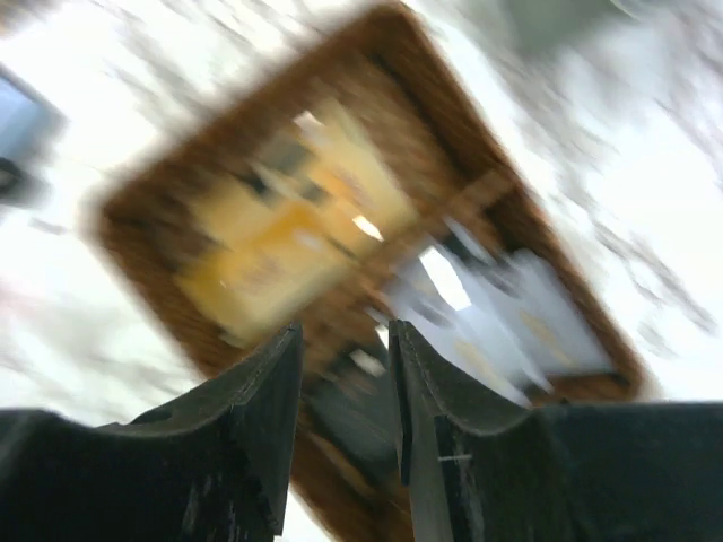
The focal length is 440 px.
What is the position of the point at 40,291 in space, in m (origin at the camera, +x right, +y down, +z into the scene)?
(-0.215, 0.012, 0.289)

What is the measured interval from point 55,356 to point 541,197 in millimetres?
348

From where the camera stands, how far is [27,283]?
11.36 inches

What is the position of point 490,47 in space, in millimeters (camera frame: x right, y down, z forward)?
(86, -155, 300)

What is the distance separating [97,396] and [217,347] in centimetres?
11.1

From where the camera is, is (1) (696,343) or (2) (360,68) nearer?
(2) (360,68)

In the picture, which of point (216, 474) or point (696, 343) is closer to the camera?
point (216, 474)

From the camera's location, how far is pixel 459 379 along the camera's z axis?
93 millimetres

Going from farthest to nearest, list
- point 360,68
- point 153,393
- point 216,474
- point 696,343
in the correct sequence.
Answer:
point 696,343, point 153,393, point 360,68, point 216,474

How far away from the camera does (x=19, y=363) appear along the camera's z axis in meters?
0.29

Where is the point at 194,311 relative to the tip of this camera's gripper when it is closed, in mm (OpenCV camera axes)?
(-97, 3, 116)

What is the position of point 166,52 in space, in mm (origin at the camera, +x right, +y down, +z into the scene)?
(-130, -145, 286)

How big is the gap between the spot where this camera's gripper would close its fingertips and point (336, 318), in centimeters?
14.8

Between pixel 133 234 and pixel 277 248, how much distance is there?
0.08 metres

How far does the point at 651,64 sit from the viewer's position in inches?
12.12

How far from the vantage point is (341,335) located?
0.974ft

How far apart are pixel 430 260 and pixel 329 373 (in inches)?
4.01

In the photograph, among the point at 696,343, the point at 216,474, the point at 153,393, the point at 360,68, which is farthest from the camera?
the point at 696,343

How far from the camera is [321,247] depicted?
0.29 metres

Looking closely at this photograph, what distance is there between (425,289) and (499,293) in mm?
50

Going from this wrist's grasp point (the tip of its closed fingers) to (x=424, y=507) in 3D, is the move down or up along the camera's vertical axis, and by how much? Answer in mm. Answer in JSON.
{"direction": "down", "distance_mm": 22}

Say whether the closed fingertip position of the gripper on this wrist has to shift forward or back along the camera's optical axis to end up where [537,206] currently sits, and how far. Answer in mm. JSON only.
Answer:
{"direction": "forward", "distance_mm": 81}

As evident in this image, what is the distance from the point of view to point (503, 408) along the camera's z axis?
0.251 ft

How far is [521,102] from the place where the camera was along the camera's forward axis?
304mm

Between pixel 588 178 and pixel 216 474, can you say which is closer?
pixel 216 474

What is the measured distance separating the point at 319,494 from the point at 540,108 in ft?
0.94

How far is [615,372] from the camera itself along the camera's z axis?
267mm
